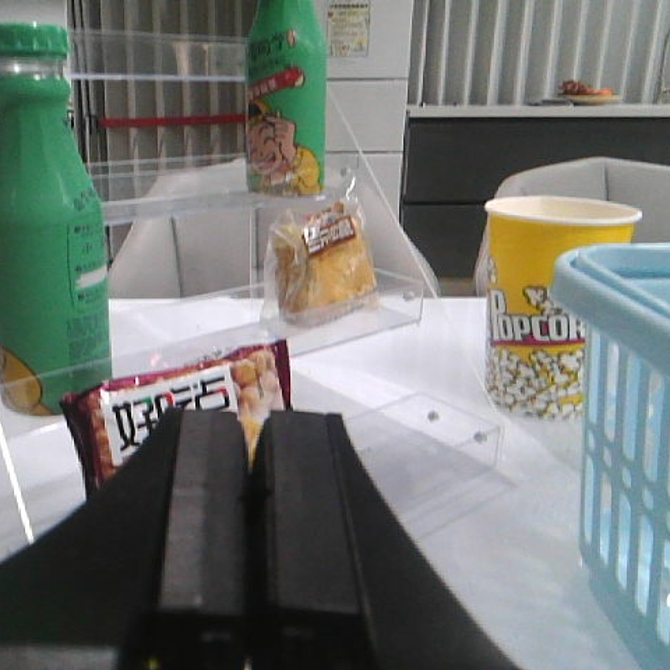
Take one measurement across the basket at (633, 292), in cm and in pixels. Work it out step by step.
Real span: about 21.0 cm
Edge pixels: (625, 244), (625, 639)
Apparent span = 639 - 244 = 395 px
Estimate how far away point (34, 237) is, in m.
0.35
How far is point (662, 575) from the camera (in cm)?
31.5
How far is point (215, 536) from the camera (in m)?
0.08
